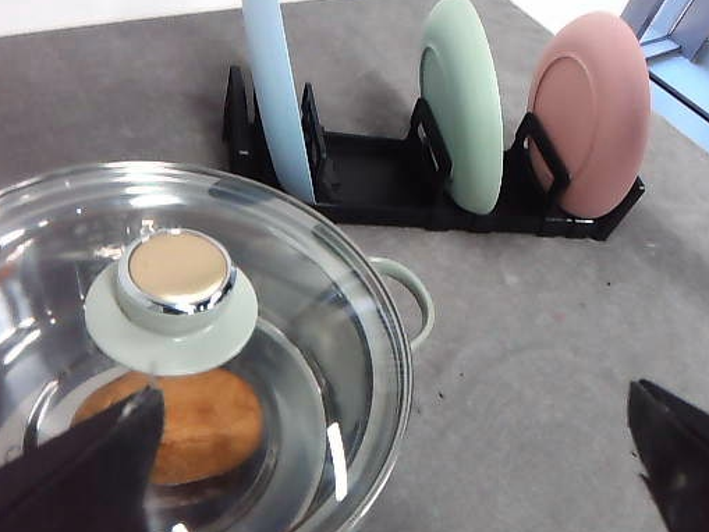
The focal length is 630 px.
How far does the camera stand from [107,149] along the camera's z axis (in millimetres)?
576

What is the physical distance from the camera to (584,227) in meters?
0.652

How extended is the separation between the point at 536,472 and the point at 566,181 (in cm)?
28.2

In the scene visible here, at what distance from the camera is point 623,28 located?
1.745ft

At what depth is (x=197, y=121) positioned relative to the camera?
632 millimetres

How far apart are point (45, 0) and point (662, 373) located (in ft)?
2.273

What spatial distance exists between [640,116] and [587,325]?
0.196m

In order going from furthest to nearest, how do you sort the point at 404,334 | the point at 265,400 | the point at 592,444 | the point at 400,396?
the point at 592,444
the point at 265,400
the point at 404,334
the point at 400,396

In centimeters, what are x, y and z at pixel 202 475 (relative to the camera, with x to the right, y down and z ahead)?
(-7.9, 10.9, 34.3)

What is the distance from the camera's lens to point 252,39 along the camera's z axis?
0.444 metres

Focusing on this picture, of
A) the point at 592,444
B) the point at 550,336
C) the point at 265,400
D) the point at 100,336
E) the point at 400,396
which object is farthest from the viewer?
the point at 550,336

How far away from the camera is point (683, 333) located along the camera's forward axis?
1.996 ft

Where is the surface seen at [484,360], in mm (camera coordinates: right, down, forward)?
(109, 79, 525)

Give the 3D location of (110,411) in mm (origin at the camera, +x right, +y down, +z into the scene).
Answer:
(-41, 25, 113)

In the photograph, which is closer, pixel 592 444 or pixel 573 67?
pixel 592 444

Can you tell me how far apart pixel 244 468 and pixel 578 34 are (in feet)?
1.541

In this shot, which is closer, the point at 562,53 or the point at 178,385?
the point at 178,385

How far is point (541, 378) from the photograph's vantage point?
20.75 inches

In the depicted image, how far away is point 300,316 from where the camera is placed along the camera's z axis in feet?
1.380

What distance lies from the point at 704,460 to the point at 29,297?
1.119ft

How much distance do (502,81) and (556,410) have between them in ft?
1.656

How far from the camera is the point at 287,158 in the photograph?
47.5 centimetres

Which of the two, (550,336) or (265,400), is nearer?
(265,400)
